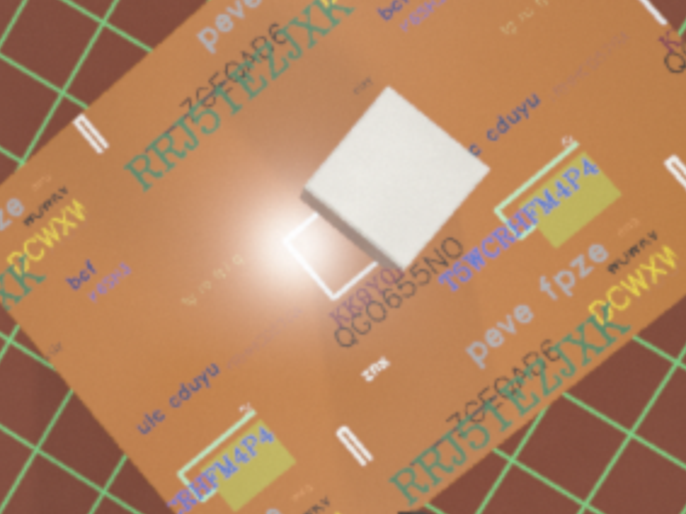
the box @ (287, 313) depth estimate	22.0 centimeters
range to the block @ (393, 183)	18.5 centimeters
the point at (23, 20) range from camera	29.3 centimeters
the point at (486, 360) depth from viewpoint	22.8 centimeters
the point at (299, 495) vs the point at (129, 493) farther	the point at (129, 493)
camera-to-point at (333, 306) distance	22.2 centimeters
